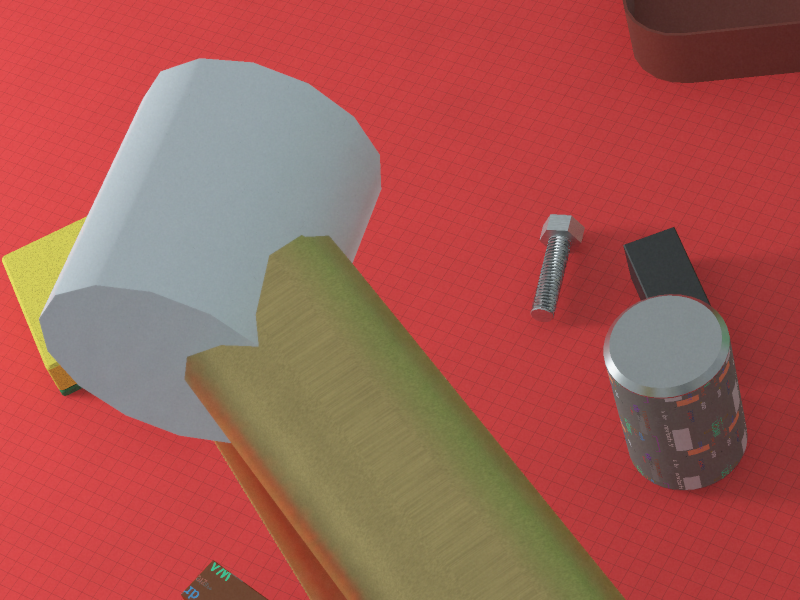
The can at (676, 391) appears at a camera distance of 1.3 meters.
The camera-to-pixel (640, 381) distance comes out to 1.3 meters.
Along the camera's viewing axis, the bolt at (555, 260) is 1.5 meters out.
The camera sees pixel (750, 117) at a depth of 1.6 meters.
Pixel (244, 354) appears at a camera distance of 0.9 meters.
